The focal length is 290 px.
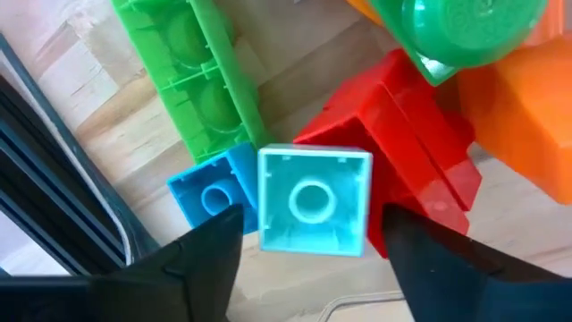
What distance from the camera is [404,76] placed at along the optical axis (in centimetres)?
10.4

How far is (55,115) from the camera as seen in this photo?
0.626 feet

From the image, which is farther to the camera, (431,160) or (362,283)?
(362,283)

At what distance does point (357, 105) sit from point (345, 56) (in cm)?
6.0

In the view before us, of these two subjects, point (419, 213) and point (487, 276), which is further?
point (419, 213)

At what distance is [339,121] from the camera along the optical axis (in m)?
0.088

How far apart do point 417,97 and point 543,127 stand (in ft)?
0.125

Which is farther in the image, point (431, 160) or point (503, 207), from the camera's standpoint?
point (503, 207)

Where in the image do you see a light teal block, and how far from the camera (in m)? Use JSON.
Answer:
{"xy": [312, 201], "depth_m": 0.089}

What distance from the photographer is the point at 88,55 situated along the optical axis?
16.6cm

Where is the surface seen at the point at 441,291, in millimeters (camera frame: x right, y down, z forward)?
(38, 32, 71)

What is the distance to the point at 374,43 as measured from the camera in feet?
0.435

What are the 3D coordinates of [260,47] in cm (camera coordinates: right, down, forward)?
(-1.4, -5.8, 14.4)

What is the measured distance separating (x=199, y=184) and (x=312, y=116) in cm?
6.9

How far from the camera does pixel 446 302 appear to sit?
0.070 metres

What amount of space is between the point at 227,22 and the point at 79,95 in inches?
4.45

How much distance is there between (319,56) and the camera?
140 mm

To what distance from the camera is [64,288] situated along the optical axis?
0.115 ft
